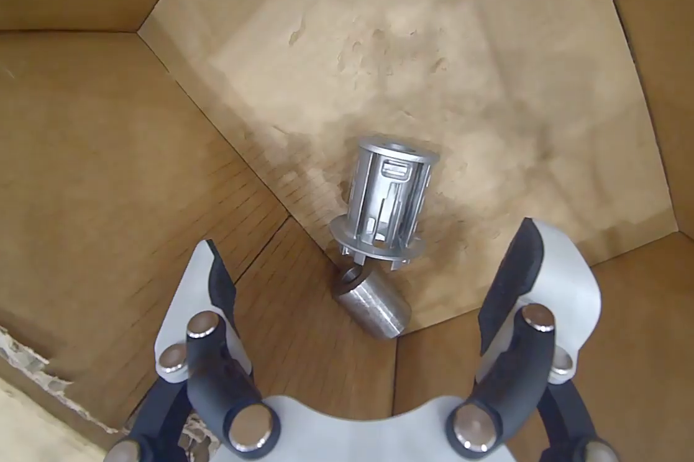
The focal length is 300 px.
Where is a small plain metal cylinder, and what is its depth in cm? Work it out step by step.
Pixel: (370, 307)
Edge pixels: (345, 272), (402, 331)
Span in pixels = √((402 - 345)² + (331 - 272)²) = 82 px
True span ≈ 5.6 cm
Depth = focal length · true span / span in pixels = 300 · 5.6 / 82 = 20.5 cm
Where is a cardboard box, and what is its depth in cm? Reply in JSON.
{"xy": [82, 131], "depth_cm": 12.2}
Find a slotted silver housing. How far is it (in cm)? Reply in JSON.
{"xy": [387, 198], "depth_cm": 15.9}
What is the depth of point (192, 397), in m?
0.07
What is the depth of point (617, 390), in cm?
14.5
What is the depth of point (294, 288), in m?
0.18
